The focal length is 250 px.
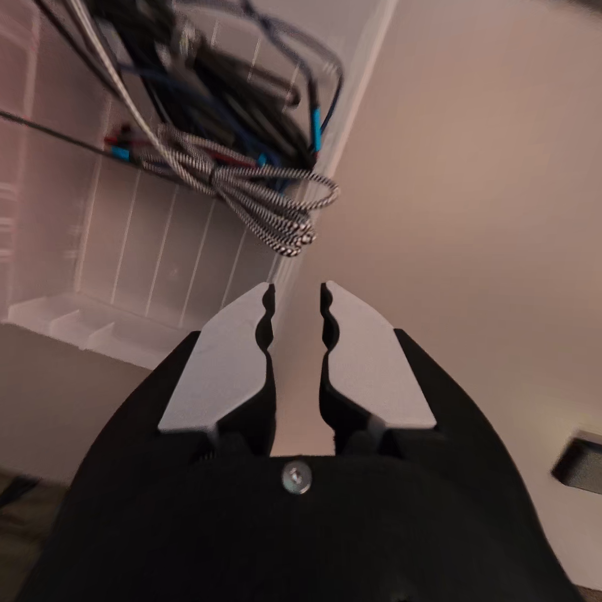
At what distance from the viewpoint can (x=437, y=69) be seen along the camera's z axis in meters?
0.206

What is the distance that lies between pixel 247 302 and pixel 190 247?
0.162 m

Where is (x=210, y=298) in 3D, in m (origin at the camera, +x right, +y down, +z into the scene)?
(-0.090, -0.003, 0.252)

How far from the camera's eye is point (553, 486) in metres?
0.328

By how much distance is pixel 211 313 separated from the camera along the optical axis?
0.256 m

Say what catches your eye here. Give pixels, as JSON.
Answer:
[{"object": "clear plastic box", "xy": [156, 247]}]

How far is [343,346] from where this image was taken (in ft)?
0.286

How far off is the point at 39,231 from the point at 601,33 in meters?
0.475

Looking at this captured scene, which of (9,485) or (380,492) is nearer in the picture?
(380,492)

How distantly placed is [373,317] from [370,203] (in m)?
0.165

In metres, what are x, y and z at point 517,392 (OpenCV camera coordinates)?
(0.236, 0.099, 0.276)

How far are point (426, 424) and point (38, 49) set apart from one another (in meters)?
0.294

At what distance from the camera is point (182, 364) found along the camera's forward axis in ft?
0.264

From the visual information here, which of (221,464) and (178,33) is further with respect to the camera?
(178,33)

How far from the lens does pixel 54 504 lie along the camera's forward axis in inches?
13.35

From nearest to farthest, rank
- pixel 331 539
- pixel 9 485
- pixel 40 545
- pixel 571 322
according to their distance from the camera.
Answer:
pixel 331 539 < pixel 571 322 < pixel 40 545 < pixel 9 485

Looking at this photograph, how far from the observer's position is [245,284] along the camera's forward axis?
24.9 centimetres

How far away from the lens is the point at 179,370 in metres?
0.079
